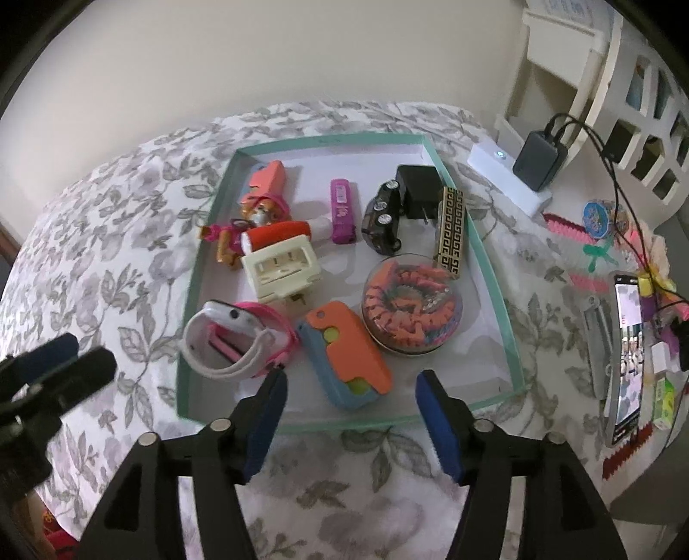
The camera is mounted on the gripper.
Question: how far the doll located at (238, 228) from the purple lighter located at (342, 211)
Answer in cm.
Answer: 9.3 centimeters

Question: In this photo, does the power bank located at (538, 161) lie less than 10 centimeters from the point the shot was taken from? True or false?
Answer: false

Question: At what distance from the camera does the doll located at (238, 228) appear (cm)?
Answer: 19.4 centimeters

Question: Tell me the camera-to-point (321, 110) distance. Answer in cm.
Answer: 35.8 centimeters

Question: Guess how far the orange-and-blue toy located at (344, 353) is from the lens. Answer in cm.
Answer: 16.5 centimeters

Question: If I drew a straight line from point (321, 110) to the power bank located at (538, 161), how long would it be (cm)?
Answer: 34.1 centimeters

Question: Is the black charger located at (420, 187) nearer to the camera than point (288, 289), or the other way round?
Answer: point (288, 289)

